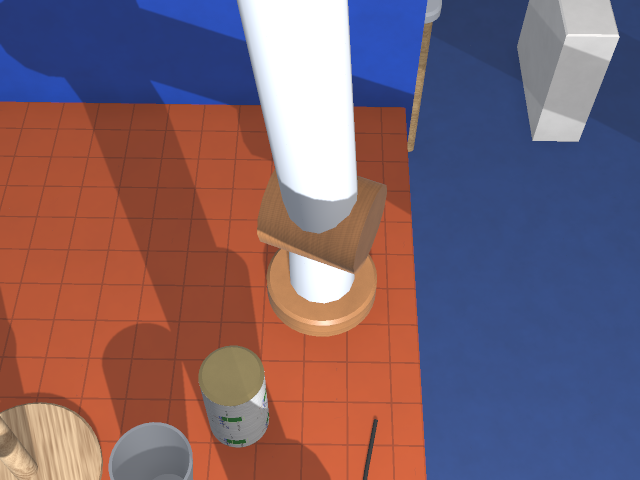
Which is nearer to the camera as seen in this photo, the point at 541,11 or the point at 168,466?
the point at 168,466

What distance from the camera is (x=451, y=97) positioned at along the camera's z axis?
2332mm

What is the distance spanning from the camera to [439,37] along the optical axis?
246.2 centimetres

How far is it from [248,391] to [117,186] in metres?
0.417

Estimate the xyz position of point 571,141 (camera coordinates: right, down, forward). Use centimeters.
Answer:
(65.6, -25.7, 224.8)

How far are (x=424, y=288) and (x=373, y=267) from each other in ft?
3.220

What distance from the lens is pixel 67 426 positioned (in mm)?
940

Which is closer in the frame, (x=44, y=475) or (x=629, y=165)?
(x=44, y=475)

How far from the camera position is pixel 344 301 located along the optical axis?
1006 millimetres

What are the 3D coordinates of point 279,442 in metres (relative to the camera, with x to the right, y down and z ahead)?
(-0.044, 0.222, 0.947)

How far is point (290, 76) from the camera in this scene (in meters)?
0.626

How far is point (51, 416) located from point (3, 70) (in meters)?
0.501

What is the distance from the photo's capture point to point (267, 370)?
39.16 inches

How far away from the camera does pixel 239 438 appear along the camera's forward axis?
0.917 m

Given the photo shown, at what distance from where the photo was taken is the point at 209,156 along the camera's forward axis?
1.172 m

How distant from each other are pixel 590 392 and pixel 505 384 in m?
0.182

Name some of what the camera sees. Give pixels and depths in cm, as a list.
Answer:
- can (235, 395): 84.6 cm

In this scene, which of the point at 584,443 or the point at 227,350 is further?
the point at 584,443
